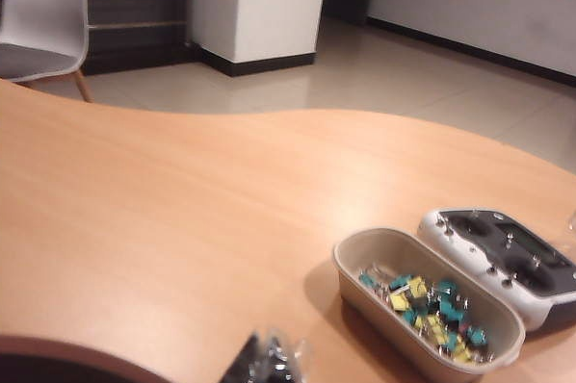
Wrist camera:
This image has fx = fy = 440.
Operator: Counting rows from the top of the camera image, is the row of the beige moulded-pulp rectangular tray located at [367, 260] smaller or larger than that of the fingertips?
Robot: The row number is smaller for the beige moulded-pulp rectangular tray located at [367, 260].
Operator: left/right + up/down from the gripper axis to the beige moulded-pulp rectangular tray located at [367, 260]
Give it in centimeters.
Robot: Move 7.9 cm right and 24.5 cm down.
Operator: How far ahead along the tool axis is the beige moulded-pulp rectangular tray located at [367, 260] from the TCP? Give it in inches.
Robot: Close to 12.7 in.
